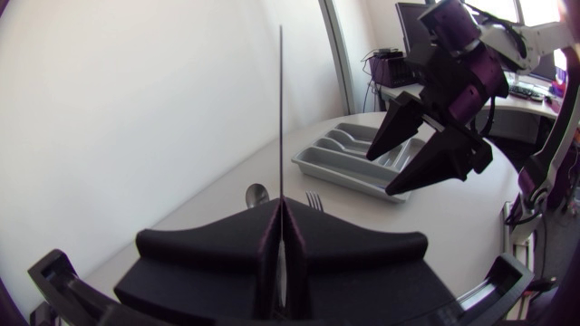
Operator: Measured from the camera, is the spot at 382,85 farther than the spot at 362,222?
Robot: Yes
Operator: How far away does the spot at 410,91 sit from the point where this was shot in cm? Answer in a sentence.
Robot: It's 105.7cm away.
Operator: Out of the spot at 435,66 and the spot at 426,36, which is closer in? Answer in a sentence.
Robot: The closer one is the spot at 435,66.
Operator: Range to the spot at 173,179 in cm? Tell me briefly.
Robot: Looks like 64.0cm.
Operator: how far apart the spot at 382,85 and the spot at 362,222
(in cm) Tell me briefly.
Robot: About 113.8cm.
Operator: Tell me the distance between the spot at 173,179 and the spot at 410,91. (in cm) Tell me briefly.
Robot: Looks like 133.1cm.
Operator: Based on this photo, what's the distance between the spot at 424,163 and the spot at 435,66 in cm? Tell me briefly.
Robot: Best guess: 8.5cm.
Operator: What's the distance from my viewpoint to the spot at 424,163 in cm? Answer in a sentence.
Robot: The camera is 14.5cm from the spot at 424,163.
